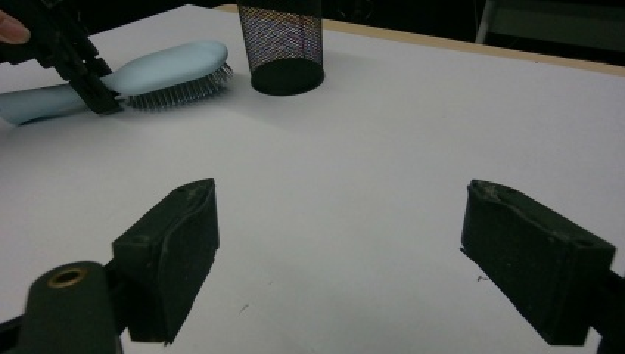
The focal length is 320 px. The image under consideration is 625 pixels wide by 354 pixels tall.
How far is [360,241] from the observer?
0.653ft

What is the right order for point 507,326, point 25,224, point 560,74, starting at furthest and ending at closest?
point 560,74 → point 25,224 → point 507,326

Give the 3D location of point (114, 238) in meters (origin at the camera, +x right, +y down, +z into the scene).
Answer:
(-0.130, 0.041, 0.210)

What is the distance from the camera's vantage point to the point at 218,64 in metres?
0.315

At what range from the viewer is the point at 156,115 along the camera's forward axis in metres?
0.322

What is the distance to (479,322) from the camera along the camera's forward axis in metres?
0.159

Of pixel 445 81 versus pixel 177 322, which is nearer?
pixel 177 322

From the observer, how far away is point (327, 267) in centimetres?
18.7

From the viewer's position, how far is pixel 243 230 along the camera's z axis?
210 millimetres

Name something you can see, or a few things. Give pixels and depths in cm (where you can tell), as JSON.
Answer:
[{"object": "hairbrush", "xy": [168, 62], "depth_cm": 31.2}, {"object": "mesh cup", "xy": [282, 44]}]

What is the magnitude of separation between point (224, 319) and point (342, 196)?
108mm

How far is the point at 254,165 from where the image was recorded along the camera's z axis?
10.11 inches

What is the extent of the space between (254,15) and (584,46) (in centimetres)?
166.0

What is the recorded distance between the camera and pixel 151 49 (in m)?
0.454

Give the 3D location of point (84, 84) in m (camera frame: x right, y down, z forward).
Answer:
(-0.213, -0.086, 0.298)

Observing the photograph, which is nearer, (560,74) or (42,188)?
(42,188)

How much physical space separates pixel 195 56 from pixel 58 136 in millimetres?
151

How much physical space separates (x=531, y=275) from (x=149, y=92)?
33.3 cm
